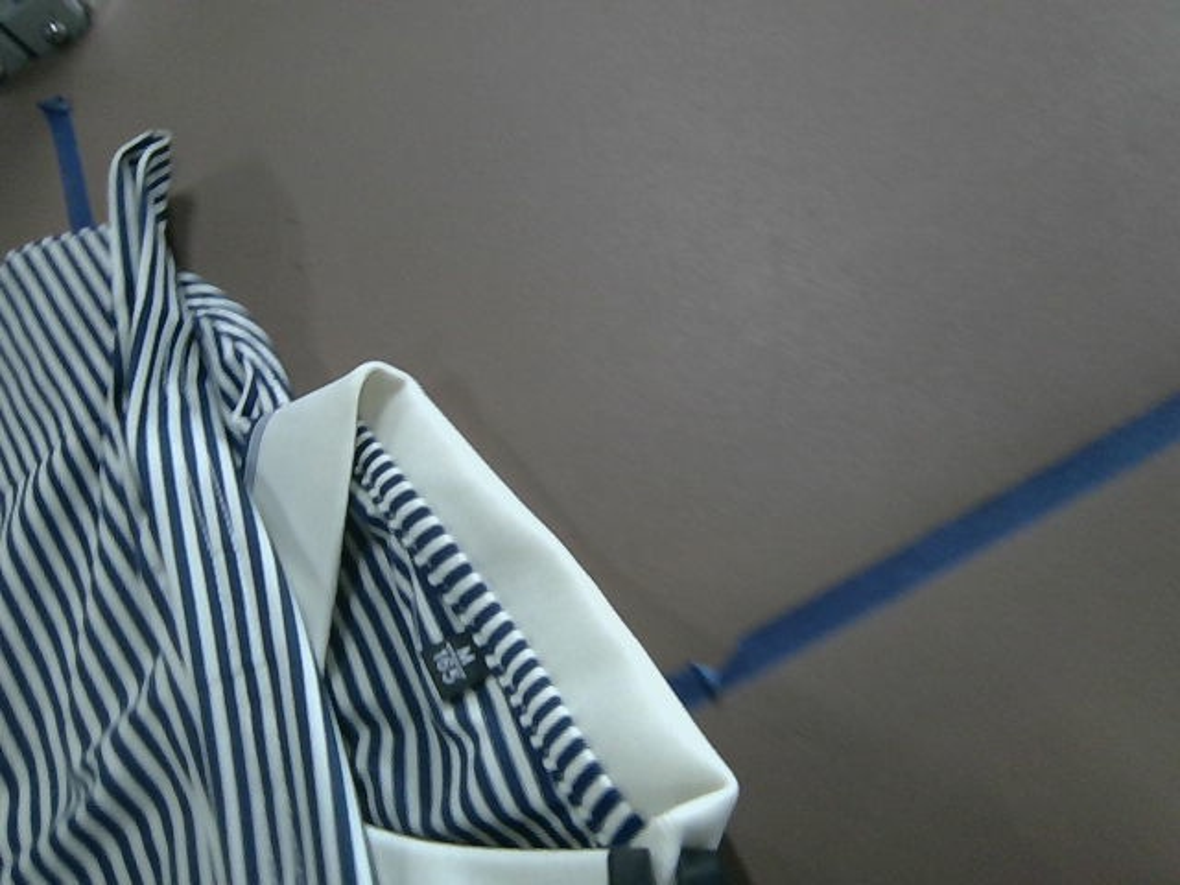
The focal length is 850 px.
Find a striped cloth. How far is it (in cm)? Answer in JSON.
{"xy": [181, 747], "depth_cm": 21.2}
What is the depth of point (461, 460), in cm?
22.2
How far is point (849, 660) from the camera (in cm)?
19.3
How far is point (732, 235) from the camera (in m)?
0.249
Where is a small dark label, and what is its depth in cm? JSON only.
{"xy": [456, 664], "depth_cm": 20.5}
